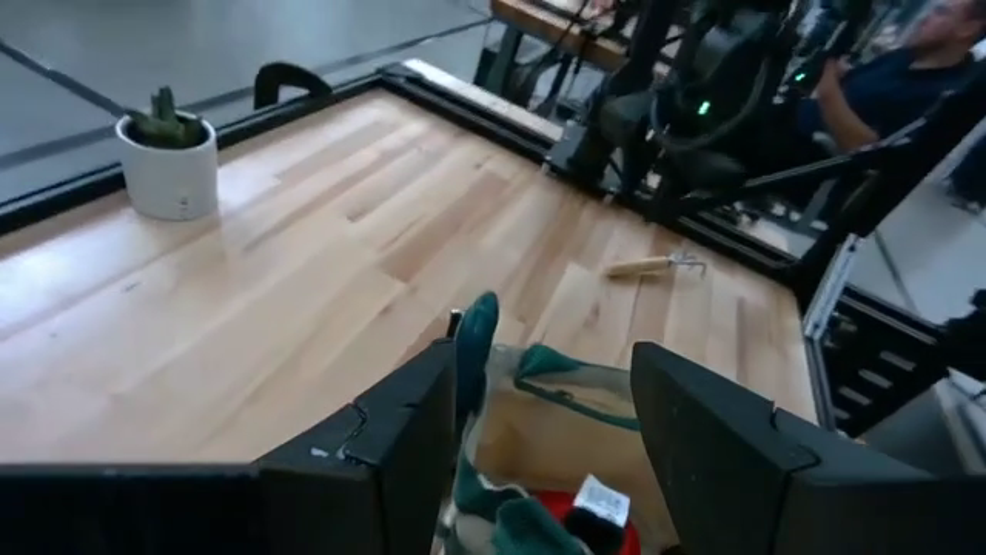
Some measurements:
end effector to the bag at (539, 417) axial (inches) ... 7
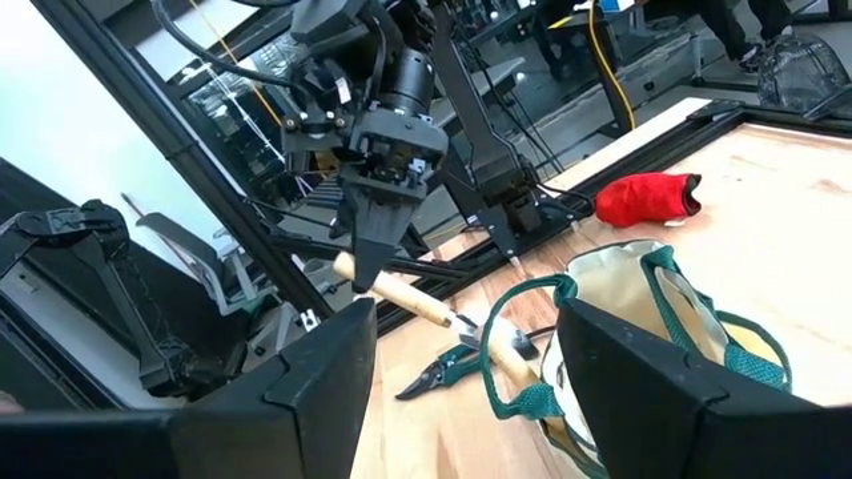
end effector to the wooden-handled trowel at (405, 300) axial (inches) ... 7
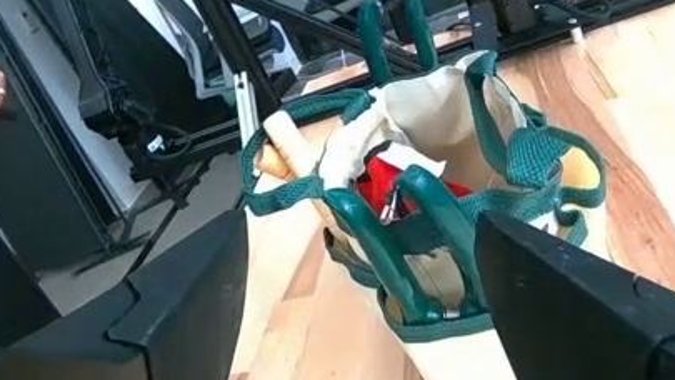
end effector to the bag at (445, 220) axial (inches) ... 3
